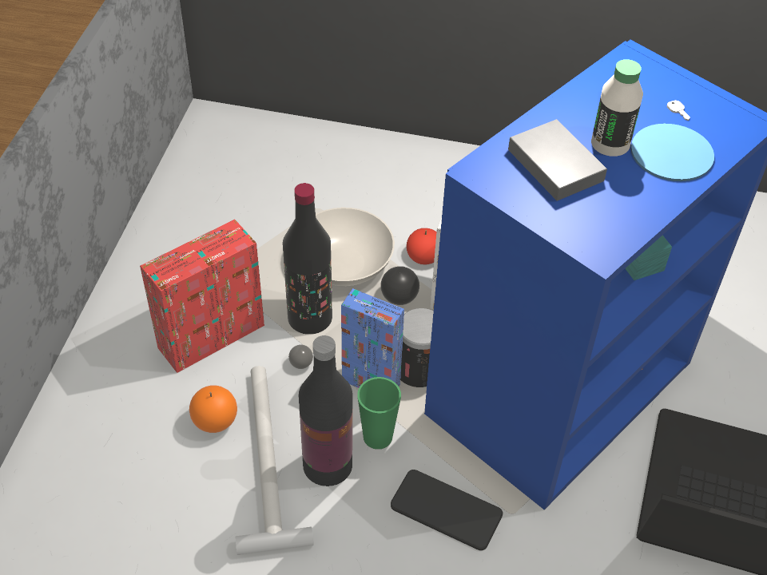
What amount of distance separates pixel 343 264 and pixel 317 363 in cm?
49.9

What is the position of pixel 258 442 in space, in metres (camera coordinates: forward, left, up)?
(1.694, 0.192, -0.237)

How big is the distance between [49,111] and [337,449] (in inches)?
25.63

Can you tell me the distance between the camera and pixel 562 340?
4.522ft

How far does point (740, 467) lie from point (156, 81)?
1.212 meters

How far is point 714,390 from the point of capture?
70.88 inches

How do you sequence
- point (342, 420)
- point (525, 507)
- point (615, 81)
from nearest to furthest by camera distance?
point (615, 81)
point (342, 420)
point (525, 507)

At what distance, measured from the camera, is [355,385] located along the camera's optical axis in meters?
1.786

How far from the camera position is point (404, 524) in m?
1.630

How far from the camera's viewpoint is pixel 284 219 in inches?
80.01

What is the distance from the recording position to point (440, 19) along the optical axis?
197.5 centimetres

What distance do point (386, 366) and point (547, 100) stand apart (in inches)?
19.41

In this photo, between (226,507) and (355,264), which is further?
(355,264)

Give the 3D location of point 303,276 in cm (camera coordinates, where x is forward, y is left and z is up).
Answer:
(174.6, 12.7, 1.7)

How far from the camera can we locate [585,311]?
1.312 metres

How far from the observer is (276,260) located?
1964 mm

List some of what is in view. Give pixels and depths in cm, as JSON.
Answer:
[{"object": "box", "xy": [371, 339], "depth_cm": 167.4}, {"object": "phone", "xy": [447, 509], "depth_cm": 163.8}]

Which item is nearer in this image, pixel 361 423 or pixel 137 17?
pixel 361 423
